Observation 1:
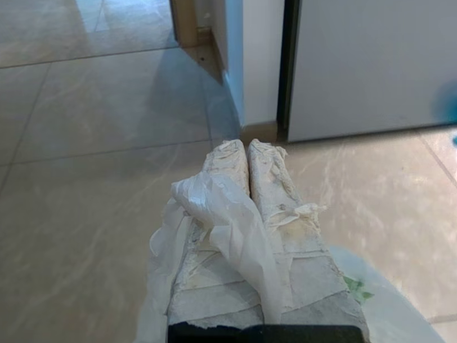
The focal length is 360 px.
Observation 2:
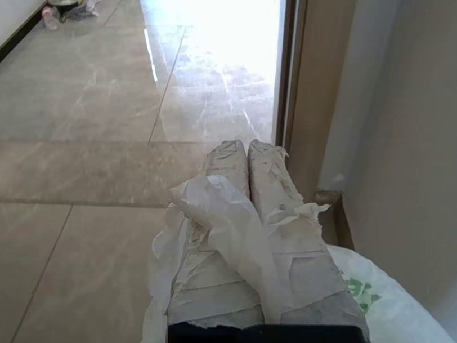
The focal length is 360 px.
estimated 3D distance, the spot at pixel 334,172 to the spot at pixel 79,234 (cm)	63.9
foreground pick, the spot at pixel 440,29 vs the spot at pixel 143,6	spot at pixel 440,29
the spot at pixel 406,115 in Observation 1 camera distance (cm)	106.0
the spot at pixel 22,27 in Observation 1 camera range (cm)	177.2
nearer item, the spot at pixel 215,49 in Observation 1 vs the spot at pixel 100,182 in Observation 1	spot at pixel 100,182 in Observation 1
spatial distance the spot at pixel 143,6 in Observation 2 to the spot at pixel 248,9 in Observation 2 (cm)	55.5
